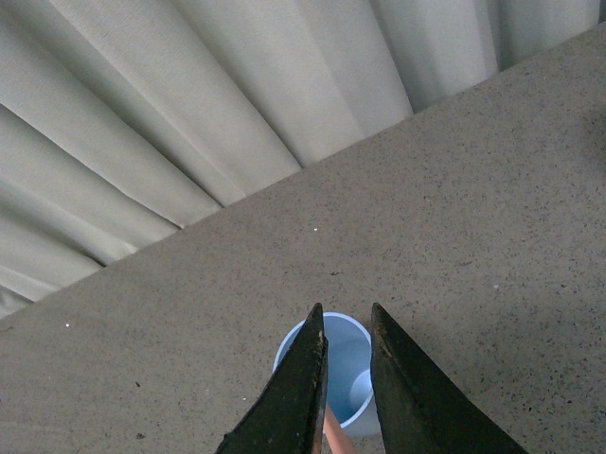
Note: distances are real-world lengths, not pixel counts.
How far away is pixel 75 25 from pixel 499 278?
44.7 centimetres

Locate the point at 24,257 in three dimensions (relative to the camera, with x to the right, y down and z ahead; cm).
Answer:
(-46.5, 4.3, 62.2)

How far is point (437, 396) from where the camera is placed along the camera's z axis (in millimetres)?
67

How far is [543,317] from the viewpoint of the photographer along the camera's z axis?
0.29m

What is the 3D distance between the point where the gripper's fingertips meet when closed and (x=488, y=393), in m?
0.24

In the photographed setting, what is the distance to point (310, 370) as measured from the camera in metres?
0.07

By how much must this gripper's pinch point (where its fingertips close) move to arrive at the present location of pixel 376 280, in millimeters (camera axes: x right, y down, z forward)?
(66, 27, 280)

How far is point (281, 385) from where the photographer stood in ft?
0.23

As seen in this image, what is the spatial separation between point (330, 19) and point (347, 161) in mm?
172

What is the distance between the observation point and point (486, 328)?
30.5cm

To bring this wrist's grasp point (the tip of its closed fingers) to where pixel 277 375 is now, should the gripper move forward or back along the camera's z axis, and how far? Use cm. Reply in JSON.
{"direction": "back", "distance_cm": 2.8}

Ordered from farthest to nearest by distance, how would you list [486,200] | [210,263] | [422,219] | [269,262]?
[210,263] → [269,262] → [422,219] → [486,200]

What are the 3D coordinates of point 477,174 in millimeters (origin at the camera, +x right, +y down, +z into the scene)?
(180, -59, 386)

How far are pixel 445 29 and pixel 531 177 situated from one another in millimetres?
192

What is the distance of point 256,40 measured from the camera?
0.41 metres

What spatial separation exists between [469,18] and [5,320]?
94.0 centimetres

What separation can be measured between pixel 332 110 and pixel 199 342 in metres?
0.33

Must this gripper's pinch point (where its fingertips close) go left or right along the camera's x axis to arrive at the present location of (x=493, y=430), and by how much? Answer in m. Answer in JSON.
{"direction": "right", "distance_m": 0.023}

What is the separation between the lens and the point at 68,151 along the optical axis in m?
0.45

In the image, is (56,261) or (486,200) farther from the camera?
(56,261)

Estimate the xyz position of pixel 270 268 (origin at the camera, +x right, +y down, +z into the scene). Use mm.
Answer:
(-40, 45, 463)

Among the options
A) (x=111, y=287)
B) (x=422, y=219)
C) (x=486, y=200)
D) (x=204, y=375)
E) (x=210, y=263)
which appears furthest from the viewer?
(x=111, y=287)

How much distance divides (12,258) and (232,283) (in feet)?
1.35

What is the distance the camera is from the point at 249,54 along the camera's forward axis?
42.8 cm

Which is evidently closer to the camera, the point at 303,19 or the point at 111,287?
the point at 303,19

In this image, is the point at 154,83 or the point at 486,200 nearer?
the point at 486,200

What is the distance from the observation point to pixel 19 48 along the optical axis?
37.6cm
